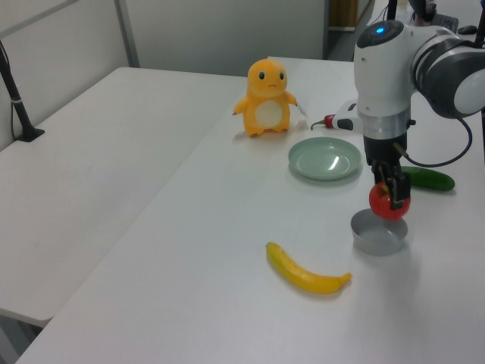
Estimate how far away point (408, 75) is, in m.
0.728
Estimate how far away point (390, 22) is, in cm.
71.1
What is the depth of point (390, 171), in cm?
83.7
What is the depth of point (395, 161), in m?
0.827
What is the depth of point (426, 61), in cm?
69.8
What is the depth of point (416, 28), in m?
0.715
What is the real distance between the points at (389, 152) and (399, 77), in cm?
14.8
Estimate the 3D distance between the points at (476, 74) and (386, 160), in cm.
22.7
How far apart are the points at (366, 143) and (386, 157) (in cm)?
4.4
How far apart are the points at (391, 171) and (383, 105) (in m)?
0.142
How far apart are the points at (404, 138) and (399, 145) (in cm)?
1.4
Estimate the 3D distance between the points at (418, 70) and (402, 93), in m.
0.044
